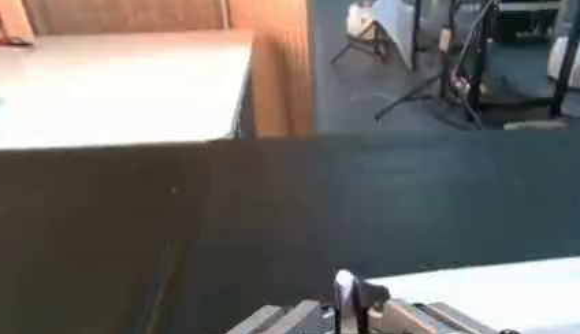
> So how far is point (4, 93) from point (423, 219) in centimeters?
71.8
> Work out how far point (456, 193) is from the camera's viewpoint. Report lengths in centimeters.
45.7
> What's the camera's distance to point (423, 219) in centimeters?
42.6
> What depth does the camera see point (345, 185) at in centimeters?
48.3
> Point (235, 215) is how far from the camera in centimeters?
44.8
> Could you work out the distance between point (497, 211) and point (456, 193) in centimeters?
4.6
